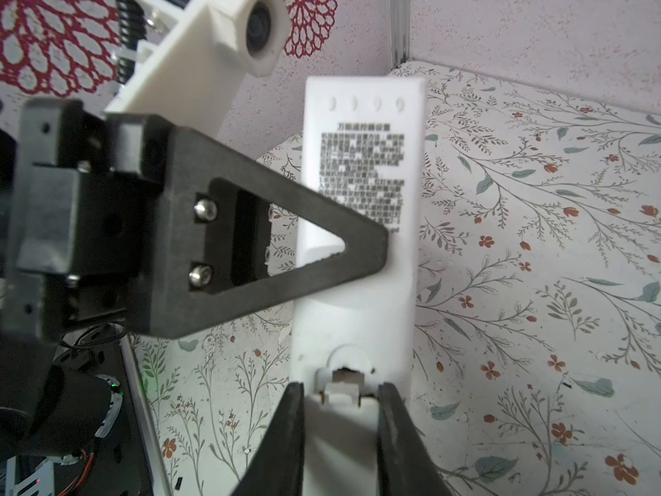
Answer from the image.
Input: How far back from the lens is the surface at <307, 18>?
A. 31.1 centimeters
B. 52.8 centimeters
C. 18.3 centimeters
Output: B.
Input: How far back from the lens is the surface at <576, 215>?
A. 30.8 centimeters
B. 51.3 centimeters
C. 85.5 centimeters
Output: A.
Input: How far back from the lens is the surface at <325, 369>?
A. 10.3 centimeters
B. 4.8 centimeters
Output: A.
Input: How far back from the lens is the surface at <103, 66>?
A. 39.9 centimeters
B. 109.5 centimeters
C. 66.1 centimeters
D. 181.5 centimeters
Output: A.
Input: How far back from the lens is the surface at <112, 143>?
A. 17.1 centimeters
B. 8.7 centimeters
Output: B.
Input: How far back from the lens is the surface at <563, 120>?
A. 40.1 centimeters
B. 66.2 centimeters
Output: A.
